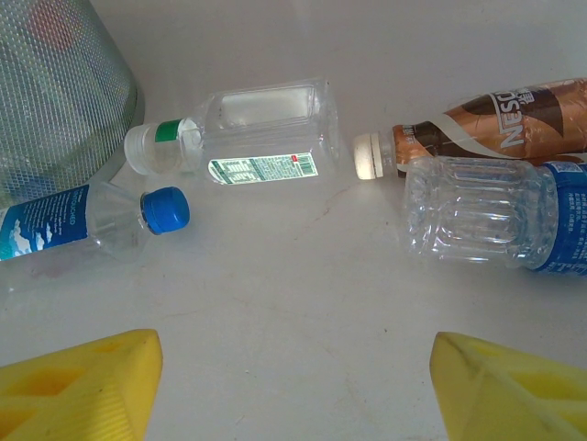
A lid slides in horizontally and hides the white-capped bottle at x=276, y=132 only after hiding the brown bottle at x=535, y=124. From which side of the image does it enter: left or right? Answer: right
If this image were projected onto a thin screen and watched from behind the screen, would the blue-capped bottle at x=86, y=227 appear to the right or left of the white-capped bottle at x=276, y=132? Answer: right
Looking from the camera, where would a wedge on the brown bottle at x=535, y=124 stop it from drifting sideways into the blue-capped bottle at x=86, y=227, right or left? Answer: left
